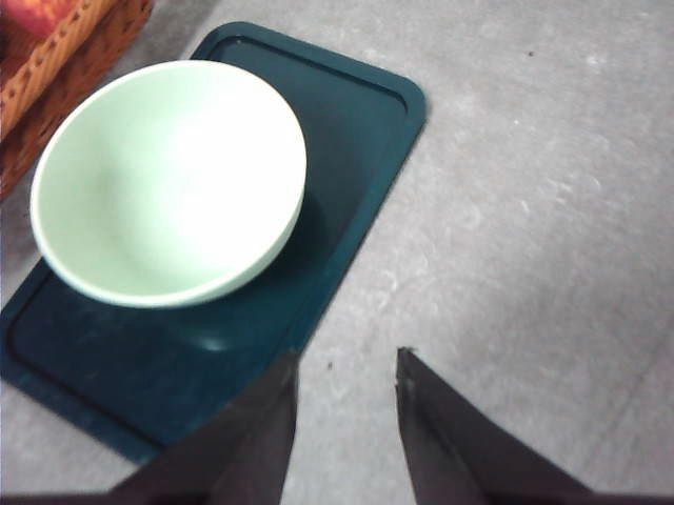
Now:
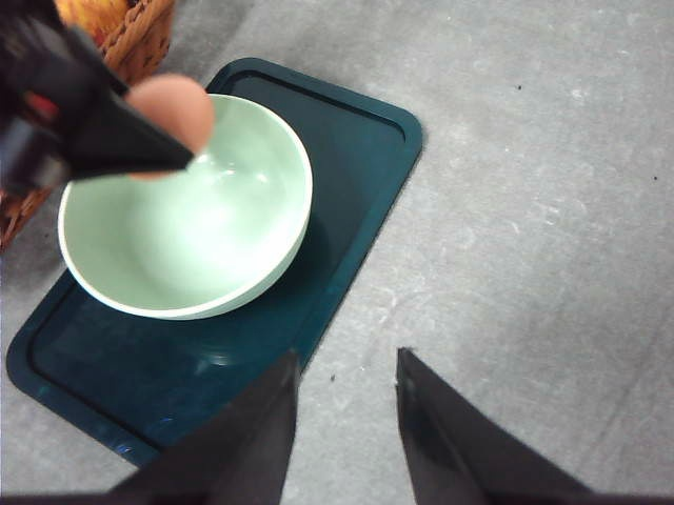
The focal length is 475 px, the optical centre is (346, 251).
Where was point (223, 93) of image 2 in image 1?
[211, 59]
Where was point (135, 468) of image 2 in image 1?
[127, 462]
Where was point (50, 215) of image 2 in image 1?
[26, 193]
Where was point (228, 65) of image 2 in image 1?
[215, 30]
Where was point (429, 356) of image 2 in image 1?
[431, 343]
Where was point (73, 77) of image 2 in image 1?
moved
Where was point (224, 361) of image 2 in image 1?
[216, 346]
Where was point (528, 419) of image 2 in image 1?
[535, 408]
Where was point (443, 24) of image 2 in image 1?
out of view
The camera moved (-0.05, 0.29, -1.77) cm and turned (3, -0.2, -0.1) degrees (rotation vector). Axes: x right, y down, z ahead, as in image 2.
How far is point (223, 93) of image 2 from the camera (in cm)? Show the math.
Same point in image 1: (211, 59)
Lens distortion: small
Corrected for the turn = (211, 59) rotated by (-3, 0.2, 0.1) degrees = (216, 87)
Shift in x = 216 − 223 = -7 px, too small to triangulate
Estimated depth ≈ 35.4 cm
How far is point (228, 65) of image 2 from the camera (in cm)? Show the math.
Same point in image 1: (215, 30)
Lens distortion: small
Corrected for the turn = (215, 30) rotated by (-3, 0.2, 0.1) degrees = (220, 60)
Shift in x = 220 − 228 = -8 px, too small to triangulate
Estimated depth ≈ 36.1 cm
